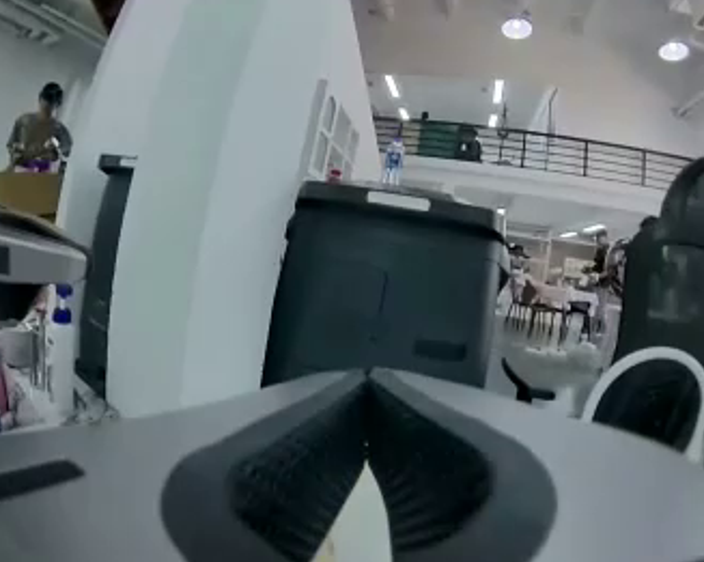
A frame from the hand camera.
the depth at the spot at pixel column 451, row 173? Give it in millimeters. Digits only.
6092
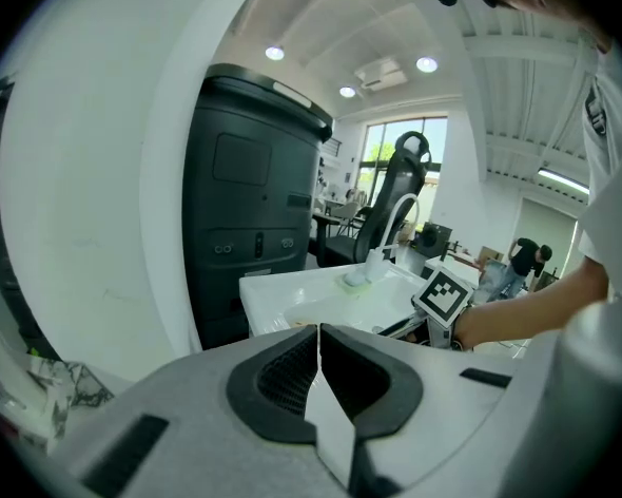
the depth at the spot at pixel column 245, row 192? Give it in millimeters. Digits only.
428
